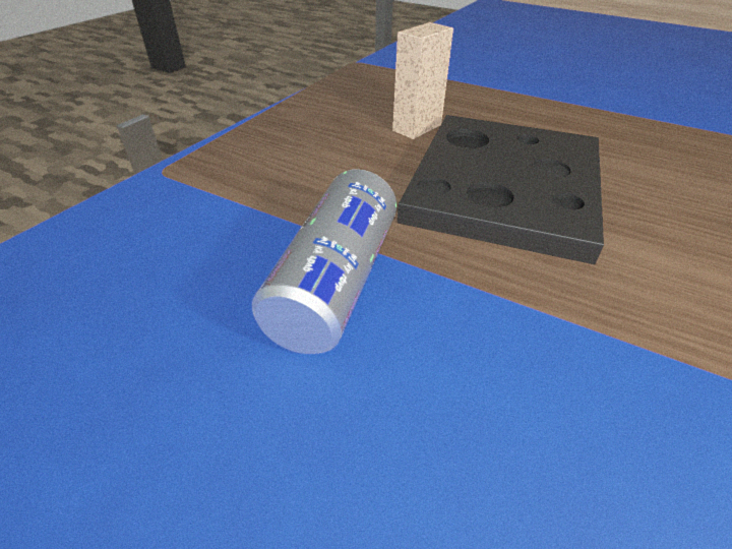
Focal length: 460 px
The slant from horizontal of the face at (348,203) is 8 deg.
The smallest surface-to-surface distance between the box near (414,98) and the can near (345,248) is 6.3 in.
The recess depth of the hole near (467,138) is 0.3 in.
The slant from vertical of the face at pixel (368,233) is 36 deg.
